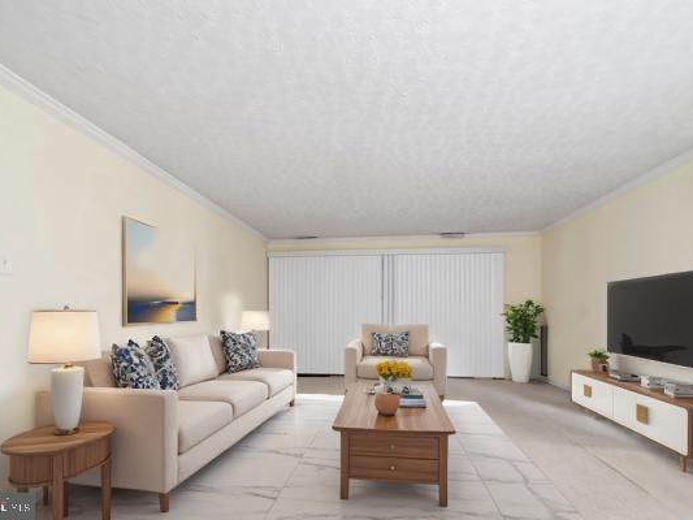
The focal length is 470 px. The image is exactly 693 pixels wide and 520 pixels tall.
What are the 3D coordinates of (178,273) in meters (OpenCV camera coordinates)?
(-1.75, 0.14, 4.85)

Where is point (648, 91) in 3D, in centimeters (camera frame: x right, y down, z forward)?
(180, -101, 281)

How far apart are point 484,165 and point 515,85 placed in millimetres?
1610

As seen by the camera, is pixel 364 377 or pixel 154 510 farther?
pixel 364 377

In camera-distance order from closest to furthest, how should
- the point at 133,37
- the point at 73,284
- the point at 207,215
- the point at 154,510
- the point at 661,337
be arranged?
the point at 133,37 → the point at 154,510 → the point at 73,284 → the point at 661,337 → the point at 207,215

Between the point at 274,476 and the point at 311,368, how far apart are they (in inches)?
191

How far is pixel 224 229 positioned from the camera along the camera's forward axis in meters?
6.24

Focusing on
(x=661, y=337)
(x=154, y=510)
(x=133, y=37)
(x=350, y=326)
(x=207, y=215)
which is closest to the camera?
(x=133, y=37)

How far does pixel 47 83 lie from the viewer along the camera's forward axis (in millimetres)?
2761

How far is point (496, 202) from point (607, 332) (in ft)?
6.28

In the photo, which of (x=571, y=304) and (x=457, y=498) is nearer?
(x=457, y=498)

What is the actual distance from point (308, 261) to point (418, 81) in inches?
229

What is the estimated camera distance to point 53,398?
252 centimetres

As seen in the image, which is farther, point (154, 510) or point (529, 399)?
point (529, 399)

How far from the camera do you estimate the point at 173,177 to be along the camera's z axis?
4635 millimetres

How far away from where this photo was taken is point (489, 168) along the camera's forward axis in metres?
4.40

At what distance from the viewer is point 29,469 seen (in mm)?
2318

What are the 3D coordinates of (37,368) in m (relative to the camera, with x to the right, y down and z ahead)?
(-1.94, 0.68, 2.90)

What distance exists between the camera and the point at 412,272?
8054mm

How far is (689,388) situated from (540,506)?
1769 mm

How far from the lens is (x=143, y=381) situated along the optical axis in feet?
10.3

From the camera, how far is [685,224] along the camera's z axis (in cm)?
402

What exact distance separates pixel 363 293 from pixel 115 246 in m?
4.95
